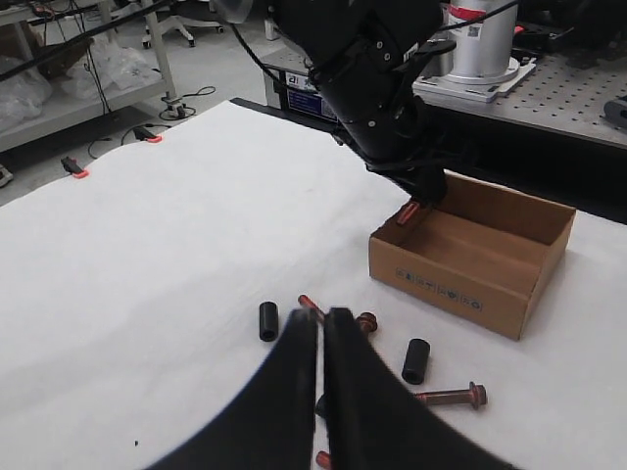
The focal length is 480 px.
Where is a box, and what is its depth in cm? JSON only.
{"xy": [451, 284], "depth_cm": 42.7}
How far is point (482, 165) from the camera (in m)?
0.694
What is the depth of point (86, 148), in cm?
257.1
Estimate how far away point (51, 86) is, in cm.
269.2
